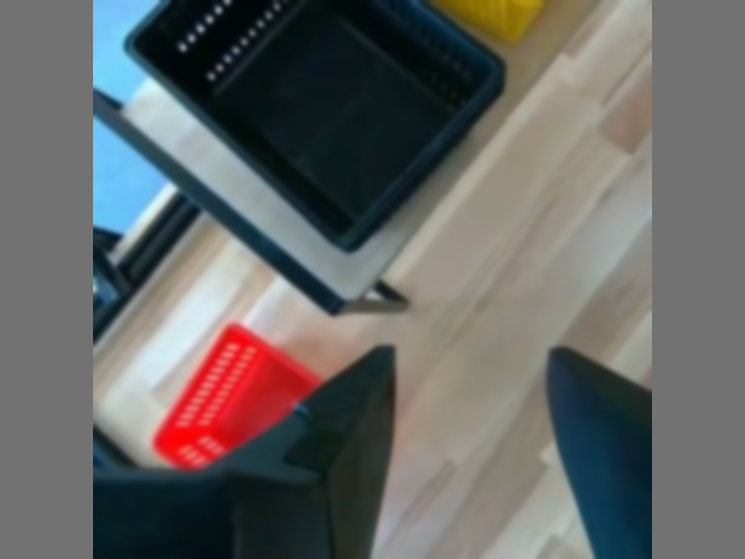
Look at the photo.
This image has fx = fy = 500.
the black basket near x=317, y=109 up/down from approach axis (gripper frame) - 5.1 centimetres up
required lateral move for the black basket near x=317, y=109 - Left
